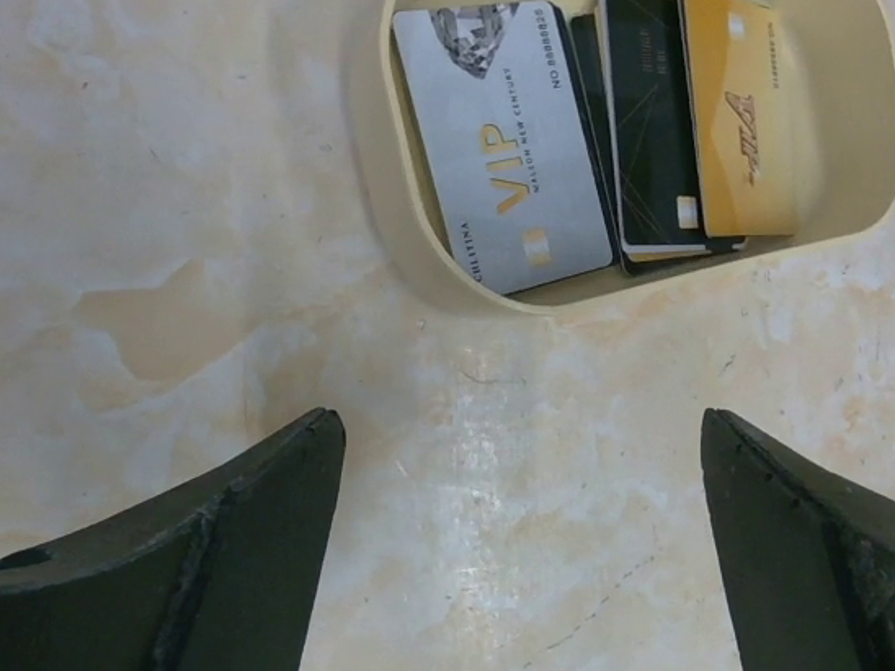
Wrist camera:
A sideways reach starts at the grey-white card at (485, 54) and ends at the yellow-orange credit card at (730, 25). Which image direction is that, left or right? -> right
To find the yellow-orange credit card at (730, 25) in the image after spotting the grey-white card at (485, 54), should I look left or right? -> right
